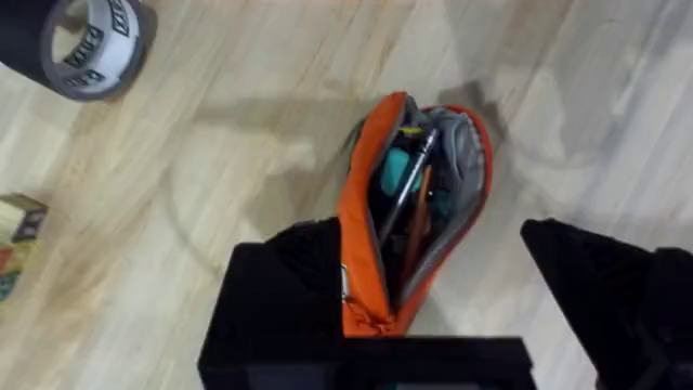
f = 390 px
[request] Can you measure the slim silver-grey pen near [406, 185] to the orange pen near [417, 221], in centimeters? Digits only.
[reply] 3.3
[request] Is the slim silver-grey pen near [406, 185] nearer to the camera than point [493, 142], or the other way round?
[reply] slim silver-grey pen near [406, 185]
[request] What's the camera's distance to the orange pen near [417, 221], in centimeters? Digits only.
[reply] 34.2
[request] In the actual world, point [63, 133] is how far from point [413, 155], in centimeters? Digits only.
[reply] 31.2
